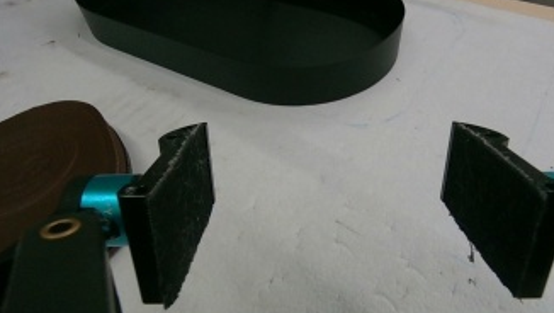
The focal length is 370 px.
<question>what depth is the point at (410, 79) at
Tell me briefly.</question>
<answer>25.3 centimeters, roughly.</answer>
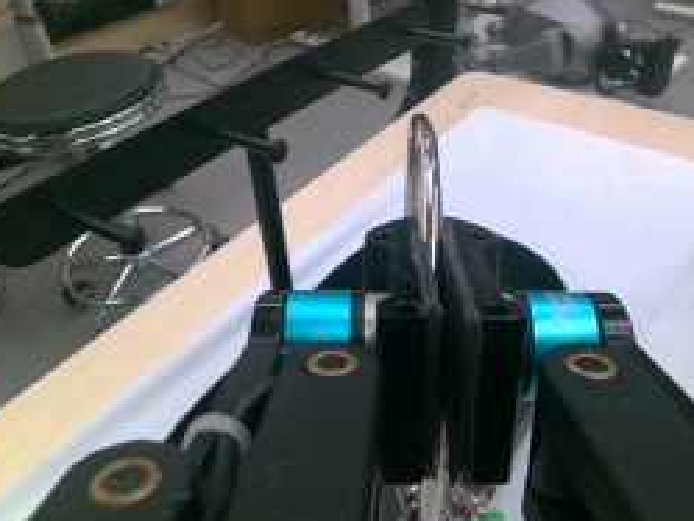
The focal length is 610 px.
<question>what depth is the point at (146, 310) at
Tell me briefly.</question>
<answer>46.4 centimeters, roughly.</answer>
